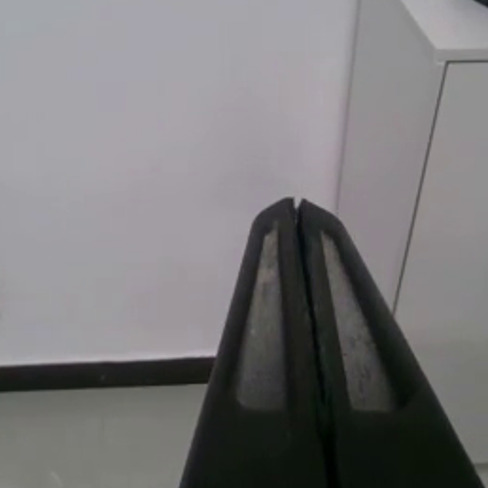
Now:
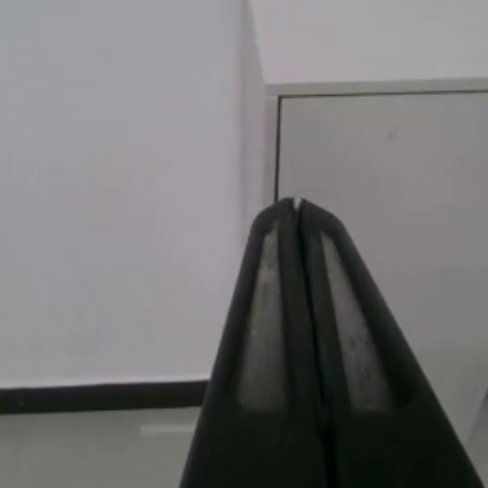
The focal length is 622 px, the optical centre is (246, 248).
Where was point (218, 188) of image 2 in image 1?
[315, 164]
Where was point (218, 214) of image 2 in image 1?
[312, 190]
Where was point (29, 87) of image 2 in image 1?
[149, 67]
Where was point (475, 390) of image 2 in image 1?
out of view
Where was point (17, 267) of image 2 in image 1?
[117, 242]
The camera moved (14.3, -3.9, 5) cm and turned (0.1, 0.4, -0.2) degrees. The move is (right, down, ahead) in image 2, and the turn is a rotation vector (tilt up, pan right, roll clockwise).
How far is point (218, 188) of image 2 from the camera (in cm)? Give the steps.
Match in image 1: (315, 164)
Lens distortion: small
Corrected for the turn = (315, 164) rotated by (-0.1, -0.4, 0.2) degrees = (311, 165)
Disparity in x = 311 − 218 = 93 px
Pixels from centre = 311 − 246 = 65 px
Depth = (focal length × move right − pixels from centre × move ahead) / disparity = (622 × 14.3 − 65 × 5) / 93 = (8894.6 − 325) / 93 = 8569.6 / 93 = 92.1 cm
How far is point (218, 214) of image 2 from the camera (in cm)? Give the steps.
Match in image 1: (312, 190)
Lens distortion: small
Corrected for the turn = (312, 190) rotated by (-0.1, -0.4, 0.2) degrees = (308, 191)
Disparity in x = 308 − 218 = 90 px
Pixels from centre = 308 − 246 = 62 px
Depth = (focal length × move right − pixels from centre × move ahead) / disparity = (622 × 14.3 − 62 × 5) / 90 = (8894.6 − 310) / 90 = 8584.6 / 90 = 95.4 cm
